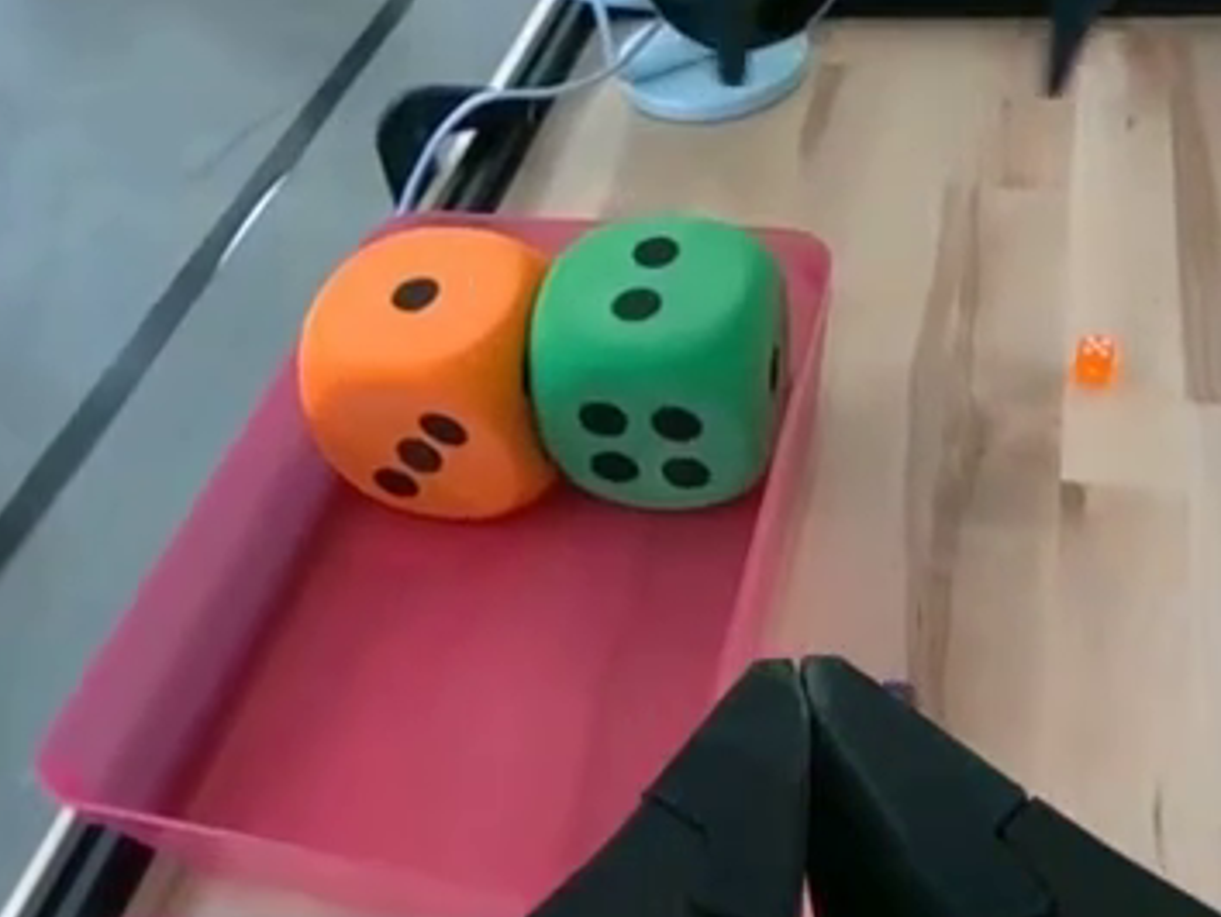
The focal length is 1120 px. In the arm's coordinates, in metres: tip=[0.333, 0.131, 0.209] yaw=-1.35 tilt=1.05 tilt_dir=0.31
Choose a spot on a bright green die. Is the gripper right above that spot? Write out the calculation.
Bright green die: pixel (663, 305)
Going straight down, the gripper lands: below the picture
Error right in the picture ~ -0.044 m
Error up in the picture ~ 0.229 m
Picture right, in the arm's axes = (cos(yaw), sin(yaw)) = (cos(-1.35), sin(-1.35)) = (0.219, -0.976)
Picture up, in the arm's axes = (-sin(yaw), cos(yaw)) = (0.976, 0.219)
Move = error right * picture right + error up * picture up = -0.044 * (0.219, -0.976) + 0.229 * (0.976, 0.219) = (0.214, 0.093) m
Goal = tip + move = (0.333, 0.131) + (0.214, 0.093) = (0.547, 0.224) m
Length of the move = sqrt(0.214**2 + 0.093**2) = 0.233 m
Lined up (within 0.02 m)? 0.233 >= 0.02, so no
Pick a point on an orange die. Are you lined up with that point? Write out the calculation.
Orange die: pixel (419, 318)
Going straight down, the gripper lands: below the picture
Error right in the picture ~ -0.127 m
Error up in the picture ~ 0.232 m
Picture right, in the arm's axes = (cos(yaw), sin(yaw)) = (cos(-1.35), sin(-1.35)) = (0.219, -0.976)
Picture up, in the arm's axes = (-sin(yaw), cos(yaw)) = (0.976, 0.219)
Move = error right * picture right + error up * picture up = -0.127 * (0.219, -0.976) + 0.232 * (0.976, 0.219) = (0.199, 0.175) m
Goal = tip + move = (0.333, 0.131) + (0.199, 0.175) = (0.532, 0.306) m
Length of the move = sqrt(0.199**2 + 0.175**2) = 0.265 m
Lined up (within 0.02 m)? 0.265 >= 0.02, so no
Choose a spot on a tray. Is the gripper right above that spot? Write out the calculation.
Tray: pixel (394, 694)
Going straight down, the gripper lands: below the picture
Error right in the picture ~ -0.149 m
Error up in the picture ~ 0.137 m
Picture right, in the arm's axes = (cos(yaw), sin(yaw)) = (cos(-1.35), sin(-1.35)) = (0.219, -0.976)
Picture up, in the arm's axes = (-sin(yaw), cos(yaw)) = (0.976, 0.219)
Move = error right * picture right + error up * picture up = -0.149 * (0.219, -0.976) + 0.137 * (0.976, 0.219) = (0.101, 0.175) m
Goal = tip + move = (0.333, 0.131) + (0.101, 0.175) = (0.434, 0.306) m
Length of the move = sqrt(0.101**2 + 0.175**2) = 0.202 m
Lined up (within 0.02 m)? 0.202 >= 0.02, so no
